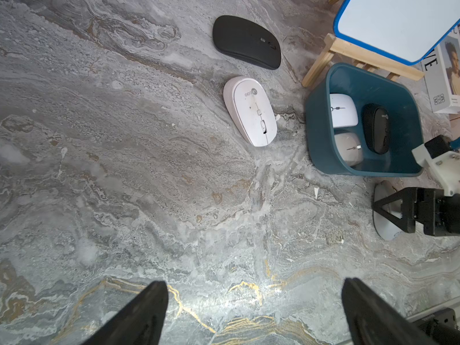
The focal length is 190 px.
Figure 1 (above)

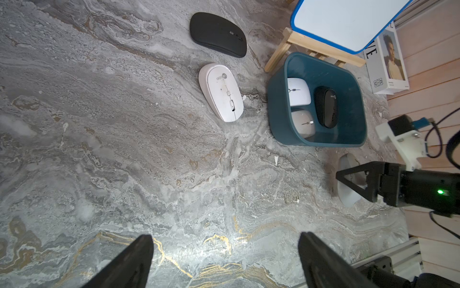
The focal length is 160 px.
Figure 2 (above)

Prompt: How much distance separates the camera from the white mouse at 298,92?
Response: 33.1 cm

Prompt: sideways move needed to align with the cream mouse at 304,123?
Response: right 15.9 cm

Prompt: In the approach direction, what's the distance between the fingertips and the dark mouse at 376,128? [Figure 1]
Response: 30.7 cm

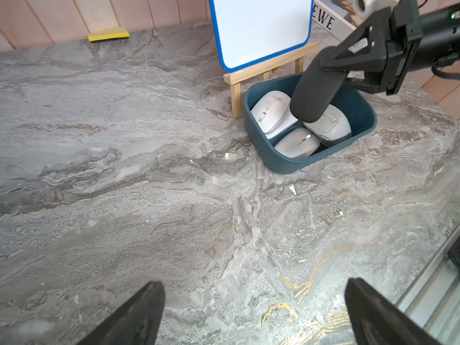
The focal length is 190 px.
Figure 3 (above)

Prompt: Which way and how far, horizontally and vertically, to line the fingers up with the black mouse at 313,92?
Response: right 8.5 cm, up 6.2 cm

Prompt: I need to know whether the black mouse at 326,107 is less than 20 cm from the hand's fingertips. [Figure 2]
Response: no

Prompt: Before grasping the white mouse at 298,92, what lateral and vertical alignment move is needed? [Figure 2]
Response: right 14.9 cm, up 3.2 cm

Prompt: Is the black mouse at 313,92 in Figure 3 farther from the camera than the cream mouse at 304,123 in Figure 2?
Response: no

